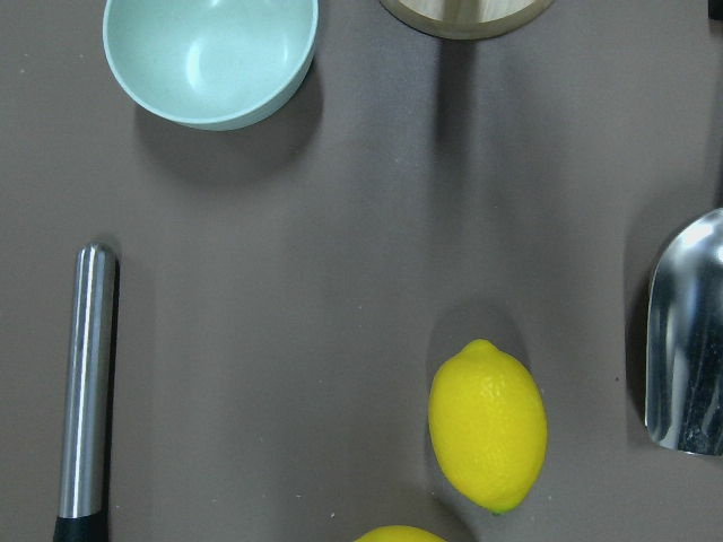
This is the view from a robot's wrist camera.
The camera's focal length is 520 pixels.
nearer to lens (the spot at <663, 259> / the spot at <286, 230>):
The spot at <663, 259>
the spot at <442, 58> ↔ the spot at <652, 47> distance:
14 centimeters
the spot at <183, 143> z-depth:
37 centimeters
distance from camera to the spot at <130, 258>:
36 centimeters
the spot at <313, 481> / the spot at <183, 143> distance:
25 centimeters
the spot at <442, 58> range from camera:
36 centimeters
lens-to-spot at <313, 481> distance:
33 centimeters
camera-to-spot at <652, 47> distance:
35 centimeters
